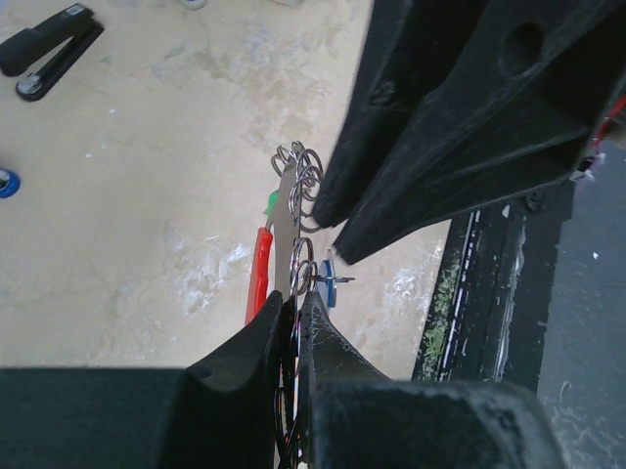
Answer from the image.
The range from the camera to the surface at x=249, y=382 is 7 cm.
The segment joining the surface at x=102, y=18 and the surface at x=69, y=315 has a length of 43 cm.
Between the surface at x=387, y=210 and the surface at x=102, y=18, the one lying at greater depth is the surface at x=102, y=18.
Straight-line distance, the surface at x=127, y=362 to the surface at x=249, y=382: 42 cm.
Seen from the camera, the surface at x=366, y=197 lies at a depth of 11 cm.
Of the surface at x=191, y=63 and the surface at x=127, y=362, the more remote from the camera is the surface at x=191, y=63.
